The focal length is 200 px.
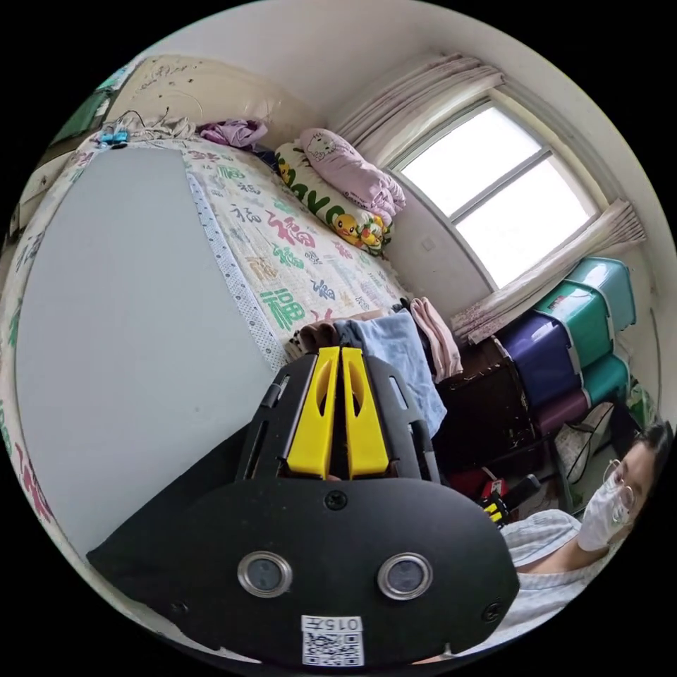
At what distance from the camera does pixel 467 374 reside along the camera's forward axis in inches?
35.86

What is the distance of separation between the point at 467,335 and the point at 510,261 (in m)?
0.753

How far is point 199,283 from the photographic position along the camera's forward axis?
285 millimetres

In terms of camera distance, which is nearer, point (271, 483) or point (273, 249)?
point (271, 483)

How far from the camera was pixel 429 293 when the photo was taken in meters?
1.362

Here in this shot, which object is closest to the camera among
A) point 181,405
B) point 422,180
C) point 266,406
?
point 266,406

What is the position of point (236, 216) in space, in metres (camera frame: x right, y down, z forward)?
(-0.310, -0.376, 0.461)

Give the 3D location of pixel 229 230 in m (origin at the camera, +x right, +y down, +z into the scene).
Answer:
(-0.288, -0.292, 0.410)

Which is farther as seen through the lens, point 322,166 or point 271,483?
point 322,166

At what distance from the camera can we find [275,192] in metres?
0.760

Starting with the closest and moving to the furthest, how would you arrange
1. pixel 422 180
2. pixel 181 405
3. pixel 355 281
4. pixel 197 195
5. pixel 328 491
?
pixel 328 491
pixel 181 405
pixel 197 195
pixel 355 281
pixel 422 180

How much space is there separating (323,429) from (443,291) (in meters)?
1.507

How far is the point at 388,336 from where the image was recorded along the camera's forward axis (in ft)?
1.481

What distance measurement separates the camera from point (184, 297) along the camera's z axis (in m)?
0.255

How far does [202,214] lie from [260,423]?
1.874 ft

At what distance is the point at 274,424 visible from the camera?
72 mm

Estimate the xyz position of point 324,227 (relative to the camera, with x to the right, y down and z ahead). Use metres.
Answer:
(-0.092, -0.596, 0.908)

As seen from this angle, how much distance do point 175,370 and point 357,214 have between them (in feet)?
3.358

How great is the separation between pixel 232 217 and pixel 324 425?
61.7 cm

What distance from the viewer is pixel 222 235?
15.07 inches

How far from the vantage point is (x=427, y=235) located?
1249 mm

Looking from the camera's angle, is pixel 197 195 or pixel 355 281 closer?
pixel 197 195

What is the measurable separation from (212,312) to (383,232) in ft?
3.932
